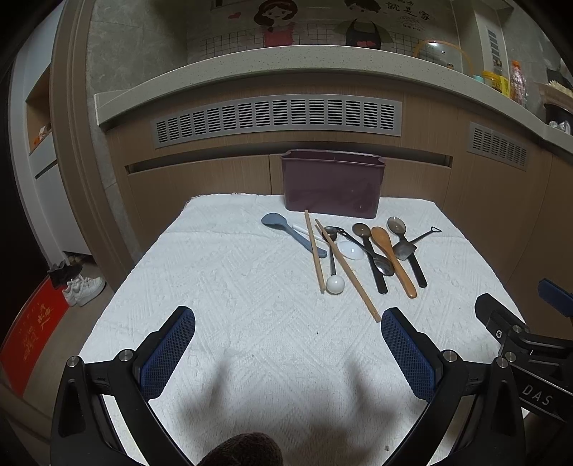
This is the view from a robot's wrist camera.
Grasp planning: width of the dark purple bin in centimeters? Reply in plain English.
Around 17.6cm across.
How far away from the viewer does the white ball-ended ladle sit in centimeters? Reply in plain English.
23.9cm or so.
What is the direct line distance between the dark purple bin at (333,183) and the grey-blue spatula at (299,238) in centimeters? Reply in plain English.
It's about 11.9cm.
